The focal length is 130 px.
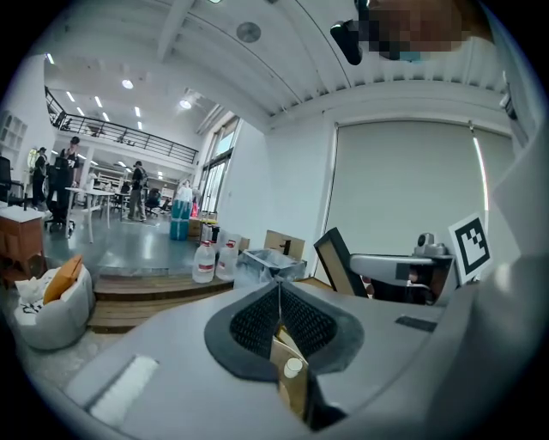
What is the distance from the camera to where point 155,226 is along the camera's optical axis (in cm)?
284.0

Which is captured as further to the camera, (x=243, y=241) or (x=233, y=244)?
(x=243, y=241)

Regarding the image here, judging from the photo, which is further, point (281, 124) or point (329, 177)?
point (281, 124)

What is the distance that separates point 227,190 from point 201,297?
2138mm

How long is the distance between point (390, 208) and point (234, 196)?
2451mm

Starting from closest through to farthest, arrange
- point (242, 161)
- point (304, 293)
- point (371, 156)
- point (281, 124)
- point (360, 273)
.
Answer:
1. point (304, 293)
2. point (360, 273)
3. point (371, 156)
4. point (281, 124)
5. point (242, 161)

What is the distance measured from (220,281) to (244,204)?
50.91 inches

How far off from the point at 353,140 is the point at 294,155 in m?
0.78

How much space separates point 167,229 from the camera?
2872mm

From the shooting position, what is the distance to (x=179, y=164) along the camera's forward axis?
5.13 meters

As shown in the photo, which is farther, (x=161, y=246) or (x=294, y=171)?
(x=161, y=246)

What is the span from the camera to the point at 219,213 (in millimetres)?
2835

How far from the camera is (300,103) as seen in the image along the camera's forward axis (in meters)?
1.52

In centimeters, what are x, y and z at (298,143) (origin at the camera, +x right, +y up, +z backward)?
(31.7, 101.9, -162.1)

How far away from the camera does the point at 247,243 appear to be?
2.00 m

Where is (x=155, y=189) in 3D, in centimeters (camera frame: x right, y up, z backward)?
(-500.4, 117.6, -425.2)

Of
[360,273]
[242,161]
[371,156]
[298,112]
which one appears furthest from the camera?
[242,161]

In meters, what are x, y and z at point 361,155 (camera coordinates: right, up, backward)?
(1.000, 0.711, -1.253)

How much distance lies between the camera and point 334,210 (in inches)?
56.07

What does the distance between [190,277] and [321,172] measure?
206.0 centimetres

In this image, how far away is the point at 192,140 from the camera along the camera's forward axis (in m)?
5.24

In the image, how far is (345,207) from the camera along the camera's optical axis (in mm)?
1343

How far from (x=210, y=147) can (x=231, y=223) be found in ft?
16.54
